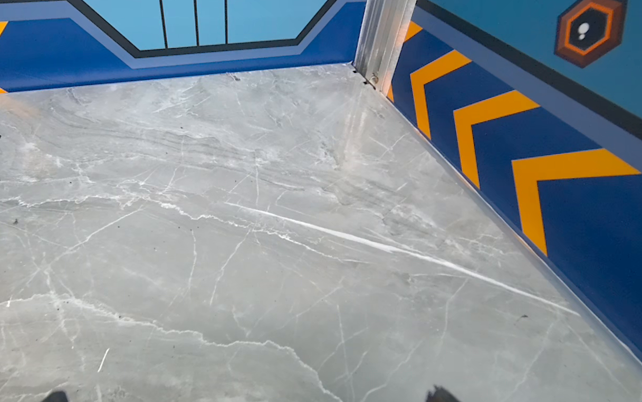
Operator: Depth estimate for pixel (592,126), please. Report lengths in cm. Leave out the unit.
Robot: 30.3
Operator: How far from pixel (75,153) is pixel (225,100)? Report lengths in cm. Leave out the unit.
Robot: 15.4
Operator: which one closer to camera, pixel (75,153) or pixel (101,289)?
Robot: pixel (101,289)
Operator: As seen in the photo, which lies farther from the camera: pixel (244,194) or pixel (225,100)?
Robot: pixel (225,100)
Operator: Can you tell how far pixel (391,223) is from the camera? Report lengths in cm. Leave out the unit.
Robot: 27.6
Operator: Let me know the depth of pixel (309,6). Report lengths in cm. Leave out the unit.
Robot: 43.8
